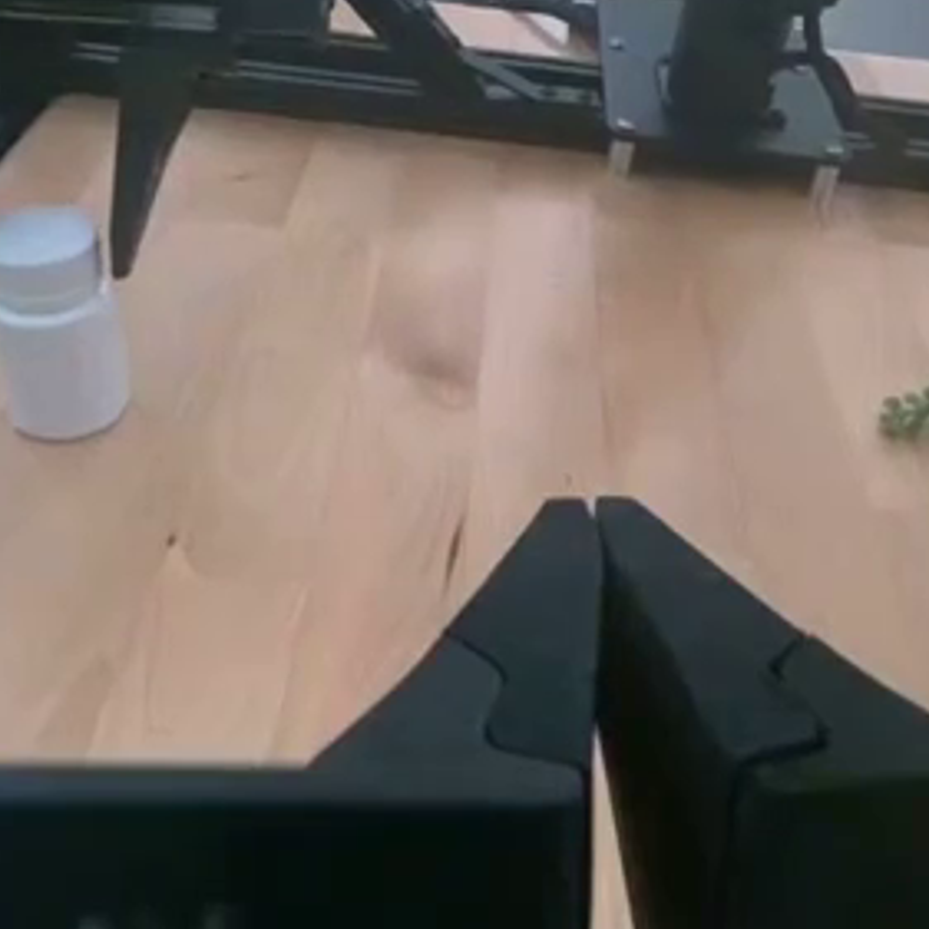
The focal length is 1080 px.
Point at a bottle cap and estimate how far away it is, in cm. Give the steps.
Position in the image: (38, 249)
Opposite edges: (41, 209), (41, 312)
Size in pixels = 312 - 209 = 103 px
Physical size ~ 3.4 cm
Depth = focal length * physical size / size in pixels = 1080 * 3.4 / 103 = 35.7 cm
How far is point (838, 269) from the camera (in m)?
0.502
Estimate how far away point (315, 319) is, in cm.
43.2
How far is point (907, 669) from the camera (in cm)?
32.5
